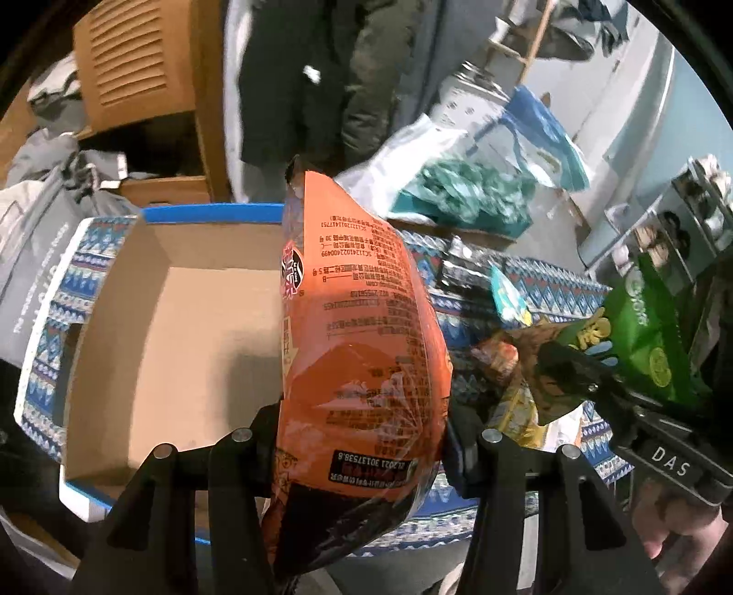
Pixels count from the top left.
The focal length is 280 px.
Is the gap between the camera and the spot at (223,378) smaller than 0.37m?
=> yes
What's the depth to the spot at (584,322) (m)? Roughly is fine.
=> 0.12m
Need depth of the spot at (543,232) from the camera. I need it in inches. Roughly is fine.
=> 47in
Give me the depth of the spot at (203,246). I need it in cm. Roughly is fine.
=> 30cm
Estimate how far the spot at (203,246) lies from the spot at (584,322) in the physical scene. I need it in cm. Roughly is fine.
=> 38cm
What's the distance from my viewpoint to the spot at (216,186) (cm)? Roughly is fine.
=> 67cm
